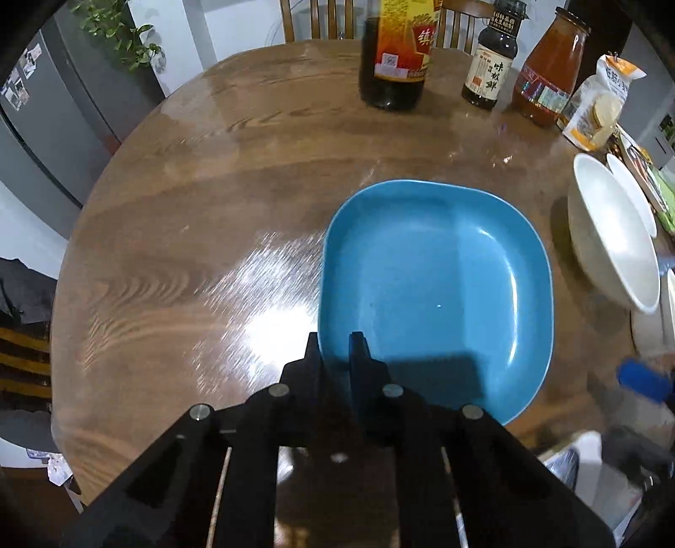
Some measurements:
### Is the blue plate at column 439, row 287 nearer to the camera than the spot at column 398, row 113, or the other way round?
blue plate at column 439, row 287

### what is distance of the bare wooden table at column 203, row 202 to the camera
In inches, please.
6.6

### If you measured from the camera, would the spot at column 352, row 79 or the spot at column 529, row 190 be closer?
spot at column 529, row 190

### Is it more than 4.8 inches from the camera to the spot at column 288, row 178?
Yes

